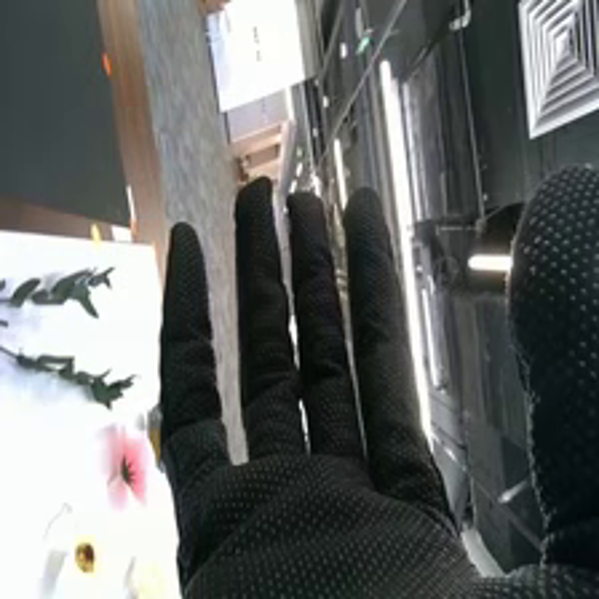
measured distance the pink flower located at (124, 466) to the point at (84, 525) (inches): 1.9
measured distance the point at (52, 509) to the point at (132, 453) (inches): 2.7
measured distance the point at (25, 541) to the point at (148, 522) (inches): 4.9
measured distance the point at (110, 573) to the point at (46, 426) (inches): 3.2
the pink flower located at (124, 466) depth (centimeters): 26.4
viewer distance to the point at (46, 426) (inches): 7.9
